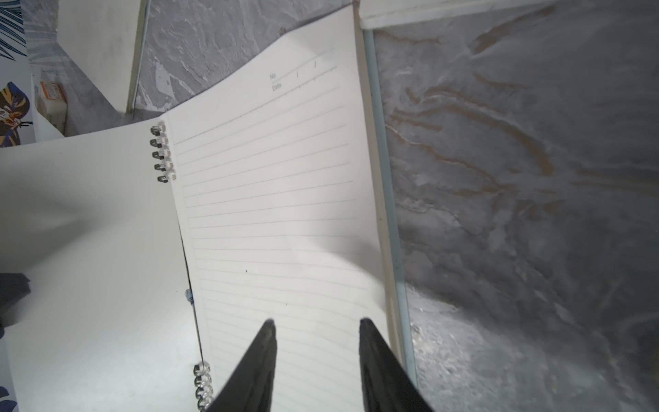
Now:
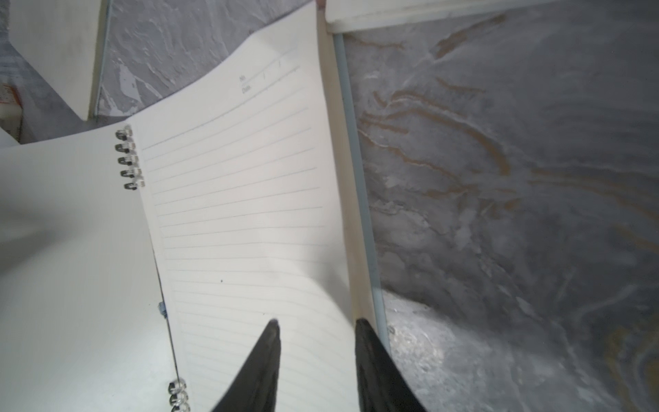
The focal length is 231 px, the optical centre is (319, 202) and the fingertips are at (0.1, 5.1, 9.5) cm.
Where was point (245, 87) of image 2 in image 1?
[276, 85]
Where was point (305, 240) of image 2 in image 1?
[335, 232]
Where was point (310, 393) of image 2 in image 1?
[341, 387]
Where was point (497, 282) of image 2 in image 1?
[533, 286]
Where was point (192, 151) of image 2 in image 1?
[222, 146]
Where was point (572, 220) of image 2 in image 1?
[622, 225]
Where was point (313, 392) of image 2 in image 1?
[344, 387]
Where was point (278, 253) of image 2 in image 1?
[304, 246]
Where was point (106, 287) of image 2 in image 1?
[138, 272]
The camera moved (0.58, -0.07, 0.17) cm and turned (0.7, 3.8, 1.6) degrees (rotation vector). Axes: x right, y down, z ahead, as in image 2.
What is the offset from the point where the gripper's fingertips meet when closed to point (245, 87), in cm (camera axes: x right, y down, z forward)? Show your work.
In image 1: (276, 85)
Lens distortion: small
Corrected for the turn = (276, 85) rotated by (-0.7, -3.8, -1.6) degrees = (257, 88)
Disparity in x = 257 - 245 = 12 px
Pixels from centre = 257 - 319 = -62 px
Depth = (focal length · move right - pixels from centre · move ahead) / disparity = (231 · 0.58 - (-62) · 0.17) / 12 = (133.98 - (-10.54)) / 12 = 144.52 / 12 = 12.0 cm
Right of the camera ≈ -3.8 cm
Down from the camera ≈ -5.6 cm
Offset = (right, down, depth) - fingertips = (-3.8, -5.6, 12.0) - (0.1, 5.1, 9.5) = (-3.9, -10.7, 2.5) cm
Between the fingers? no
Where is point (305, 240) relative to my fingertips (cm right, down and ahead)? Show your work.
In image 1: (335, 232)
Lens distortion: small, but non-square pixels can throw off triangulation
Estimated depth ≈ 12.2 cm
Right of the camera = (x - centre x) · depth / focal length = (305 - 319) · 12.2 / 231 = -0.7 cm
Down from the camera = (y - centre y) · depth / focal length = (240 - 202) · 12.2 / 231 = 2.0 cm
Offset = (right, down, depth) - fingertips = (-0.7, 2.0, 12.2) - (0.1, 5.1, 9.5) = (-0.8, -3.1, 2.7) cm
Between the fingers? no
